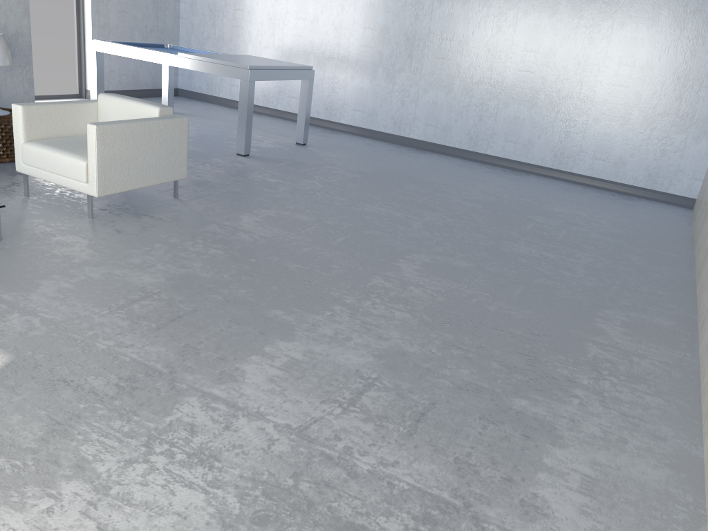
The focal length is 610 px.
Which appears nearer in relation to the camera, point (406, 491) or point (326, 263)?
point (406, 491)

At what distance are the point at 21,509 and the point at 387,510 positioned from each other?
3.36 feet

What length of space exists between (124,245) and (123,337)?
3.52 ft

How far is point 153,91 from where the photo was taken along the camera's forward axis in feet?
28.6

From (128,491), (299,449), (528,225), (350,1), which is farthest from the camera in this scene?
(350,1)

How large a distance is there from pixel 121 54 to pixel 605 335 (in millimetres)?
5491

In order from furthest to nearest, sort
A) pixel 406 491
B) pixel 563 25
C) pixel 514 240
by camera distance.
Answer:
1. pixel 563 25
2. pixel 514 240
3. pixel 406 491

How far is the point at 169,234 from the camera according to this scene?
3761 millimetres

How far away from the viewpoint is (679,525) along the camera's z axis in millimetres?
1948

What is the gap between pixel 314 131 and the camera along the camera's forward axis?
7899 millimetres

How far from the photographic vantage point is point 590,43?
6.46 meters

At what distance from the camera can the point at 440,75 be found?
7.29 m

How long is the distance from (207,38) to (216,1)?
515 millimetres

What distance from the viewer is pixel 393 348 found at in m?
2.78

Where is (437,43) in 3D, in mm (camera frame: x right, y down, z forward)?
(979, -2611, 7202)

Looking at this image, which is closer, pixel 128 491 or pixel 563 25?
pixel 128 491

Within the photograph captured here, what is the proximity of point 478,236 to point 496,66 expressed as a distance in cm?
324

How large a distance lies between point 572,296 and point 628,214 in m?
2.62

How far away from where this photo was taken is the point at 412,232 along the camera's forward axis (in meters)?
4.43

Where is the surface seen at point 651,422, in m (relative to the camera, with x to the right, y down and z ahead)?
(1.21, 0.64, 2.49)

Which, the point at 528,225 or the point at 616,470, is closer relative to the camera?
the point at 616,470

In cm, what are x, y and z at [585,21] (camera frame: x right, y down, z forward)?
(243, -256, 643)

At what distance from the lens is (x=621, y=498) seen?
2030mm
